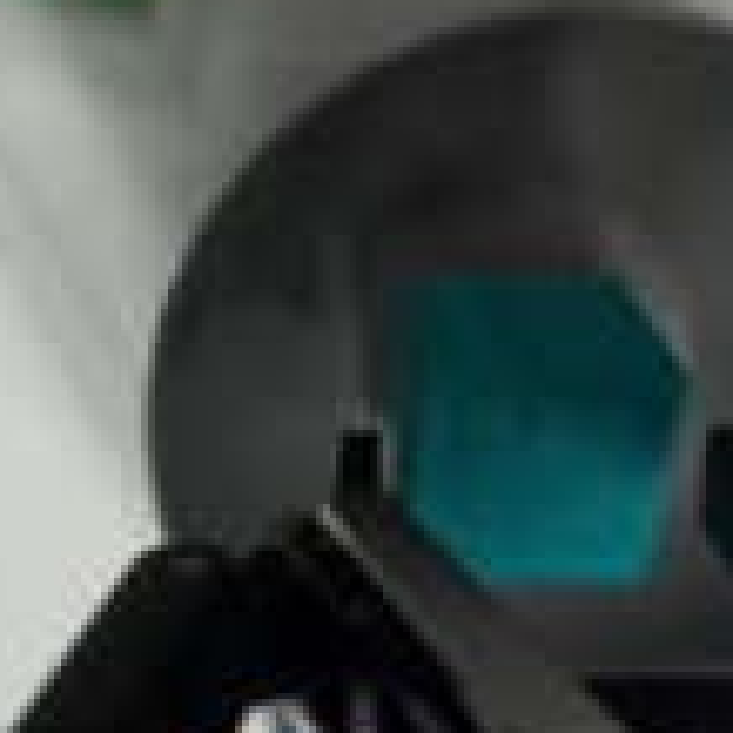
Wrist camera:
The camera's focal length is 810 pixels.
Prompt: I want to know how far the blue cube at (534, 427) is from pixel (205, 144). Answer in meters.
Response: roughly 0.117 m

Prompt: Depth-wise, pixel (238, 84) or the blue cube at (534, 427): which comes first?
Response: the blue cube at (534, 427)

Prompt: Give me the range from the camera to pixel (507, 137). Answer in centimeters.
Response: roughly 19.6 cm

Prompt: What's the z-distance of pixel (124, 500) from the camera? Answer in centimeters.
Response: roughly 24.1 cm

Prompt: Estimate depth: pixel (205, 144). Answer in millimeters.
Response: roughly 209 mm

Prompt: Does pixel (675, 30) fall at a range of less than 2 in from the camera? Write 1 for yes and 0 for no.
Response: 0

